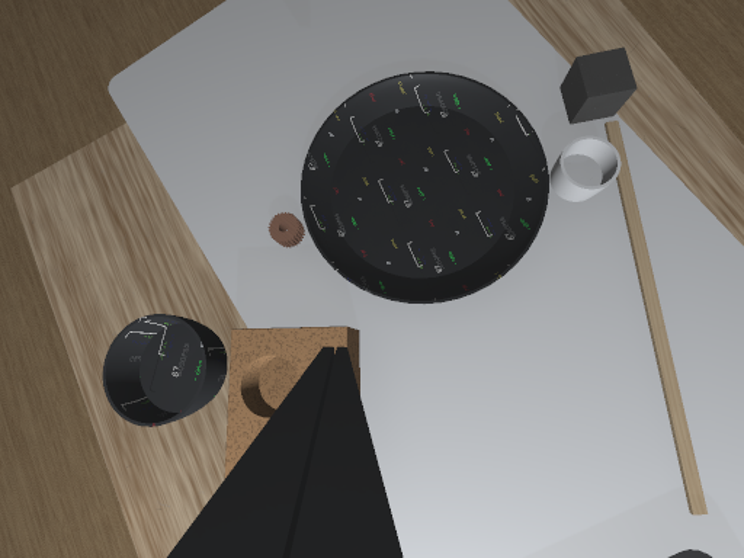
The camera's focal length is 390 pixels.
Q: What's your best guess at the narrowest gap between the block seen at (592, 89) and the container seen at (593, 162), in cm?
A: 2.4 cm
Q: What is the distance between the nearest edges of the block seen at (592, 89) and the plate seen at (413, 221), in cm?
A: 3.3 cm
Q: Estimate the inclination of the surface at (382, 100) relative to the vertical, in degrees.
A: 57 deg
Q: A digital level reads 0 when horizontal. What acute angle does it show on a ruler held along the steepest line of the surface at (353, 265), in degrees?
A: 33 deg
